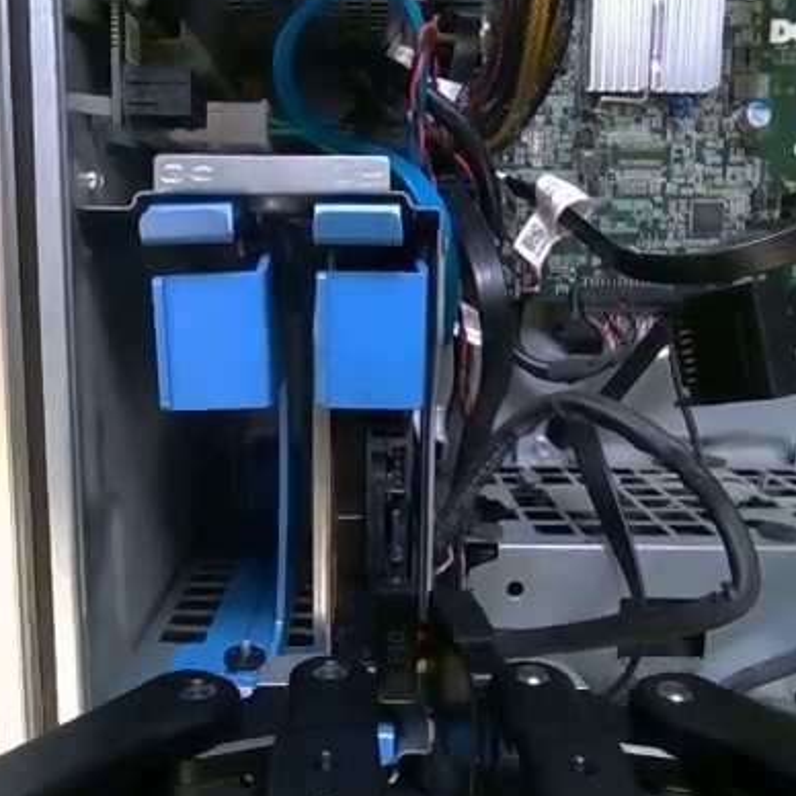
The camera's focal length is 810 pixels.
Q1. From this vantage point, how far off is the black connector @ (733, 335)?
a. 4 inches b. 2 inches
A1. a

Q2. Determine whether the black connector @ (733, 335) is wider than 0.95 inches.
a. No b. Yes
A2. a

